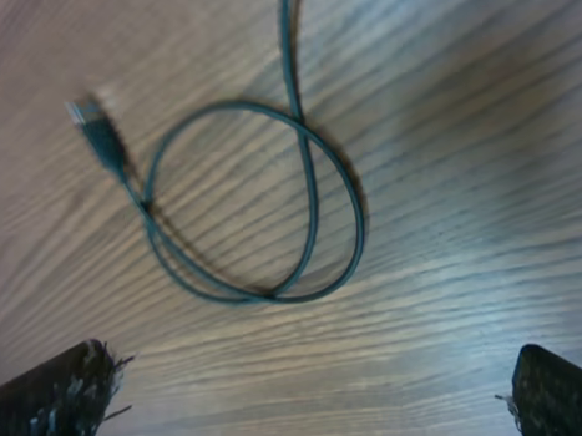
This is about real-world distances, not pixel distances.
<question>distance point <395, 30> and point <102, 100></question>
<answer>16 cm</answer>
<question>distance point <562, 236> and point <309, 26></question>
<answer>15 cm</answer>
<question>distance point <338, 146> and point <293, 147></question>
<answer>2 cm</answer>
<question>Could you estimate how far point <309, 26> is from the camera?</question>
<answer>18 cm</answer>
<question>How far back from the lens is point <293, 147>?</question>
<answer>20 cm</answer>
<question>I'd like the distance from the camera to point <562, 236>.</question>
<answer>18 cm</answer>
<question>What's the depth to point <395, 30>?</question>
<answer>17 cm</answer>
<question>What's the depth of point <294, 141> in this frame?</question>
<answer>20 cm</answer>
